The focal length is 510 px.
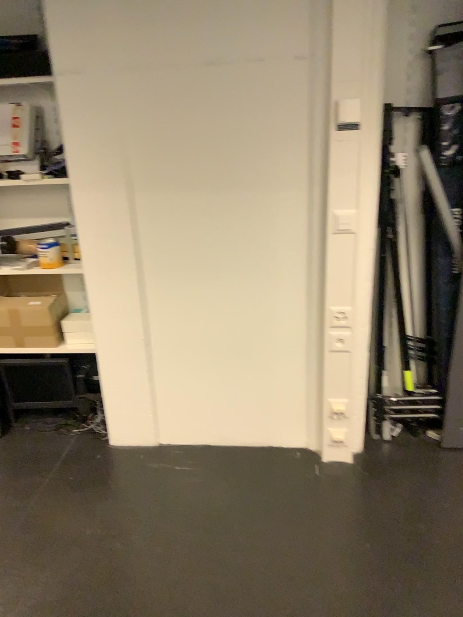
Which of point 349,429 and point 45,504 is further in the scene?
point 349,429

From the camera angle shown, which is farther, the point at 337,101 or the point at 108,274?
the point at 108,274

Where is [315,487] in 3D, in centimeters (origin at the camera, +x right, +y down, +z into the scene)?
(36, 78, 216)

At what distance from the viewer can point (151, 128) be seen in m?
1.97

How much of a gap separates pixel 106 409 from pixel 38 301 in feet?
2.03

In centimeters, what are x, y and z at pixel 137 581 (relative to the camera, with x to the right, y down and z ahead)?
(-32, 96, 175)

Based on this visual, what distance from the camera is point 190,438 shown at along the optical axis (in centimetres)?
246

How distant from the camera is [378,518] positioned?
6.47ft

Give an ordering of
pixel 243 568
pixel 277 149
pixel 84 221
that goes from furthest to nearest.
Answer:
1. pixel 84 221
2. pixel 277 149
3. pixel 243 568

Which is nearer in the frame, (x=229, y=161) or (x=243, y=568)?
(x=243, y=568)

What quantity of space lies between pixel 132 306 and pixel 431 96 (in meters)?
1.50

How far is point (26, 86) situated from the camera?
2264 millimetres

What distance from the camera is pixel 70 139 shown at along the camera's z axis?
201 centimetres

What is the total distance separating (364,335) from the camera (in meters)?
2.07

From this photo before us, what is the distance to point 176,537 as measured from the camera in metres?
1.93

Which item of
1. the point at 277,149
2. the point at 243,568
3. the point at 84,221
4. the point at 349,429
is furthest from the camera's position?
the point at 349,429

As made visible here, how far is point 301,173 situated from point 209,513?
1384 millimetres

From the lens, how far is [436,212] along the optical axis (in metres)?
2.17

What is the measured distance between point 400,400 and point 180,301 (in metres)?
1.24

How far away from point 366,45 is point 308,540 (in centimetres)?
178

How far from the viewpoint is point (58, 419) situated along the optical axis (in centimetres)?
271

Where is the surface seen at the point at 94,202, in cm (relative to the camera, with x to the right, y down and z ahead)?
(-55, -40, 208)

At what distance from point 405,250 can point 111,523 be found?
1.72 metres
